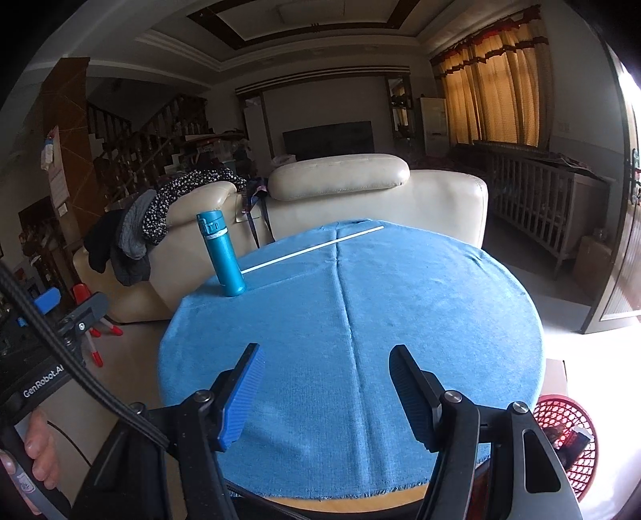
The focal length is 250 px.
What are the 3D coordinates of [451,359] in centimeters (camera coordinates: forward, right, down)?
(35.2, 20.7, 12.7)

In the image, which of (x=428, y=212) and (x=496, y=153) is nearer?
(x=428, y=212)

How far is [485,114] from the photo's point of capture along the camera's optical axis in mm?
2292

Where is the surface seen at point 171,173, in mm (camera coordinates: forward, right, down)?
(2727, -2153, -1527)

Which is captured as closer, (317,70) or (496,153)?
(496,153)

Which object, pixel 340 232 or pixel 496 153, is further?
pixel 496 153

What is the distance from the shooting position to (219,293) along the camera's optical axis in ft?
2.081

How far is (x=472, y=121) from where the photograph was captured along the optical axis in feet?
8.808

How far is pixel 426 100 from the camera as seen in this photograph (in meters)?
3.305

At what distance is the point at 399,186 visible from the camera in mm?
843

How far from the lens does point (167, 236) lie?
0.956 metres

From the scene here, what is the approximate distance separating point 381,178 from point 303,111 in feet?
13.893

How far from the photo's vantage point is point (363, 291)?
0.554 meters

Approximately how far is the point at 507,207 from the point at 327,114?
3632mm

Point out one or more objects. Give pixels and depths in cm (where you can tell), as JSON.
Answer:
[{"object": "thin white stick", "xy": [313, 249], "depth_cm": 78.1}, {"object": "red mesh basket", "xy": [569, 440]}, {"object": "blue cloth", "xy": [421, 304], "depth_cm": 48.3}, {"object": "teal bottle", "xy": [223, 256], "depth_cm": 55.9}, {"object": "cream sofa", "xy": [361, 188], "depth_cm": 83.6}, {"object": "slatted crib", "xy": [537, 192]}]

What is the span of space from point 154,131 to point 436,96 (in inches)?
193.41

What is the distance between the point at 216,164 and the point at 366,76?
3.317 metres

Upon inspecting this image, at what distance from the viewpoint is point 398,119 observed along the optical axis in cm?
385.9
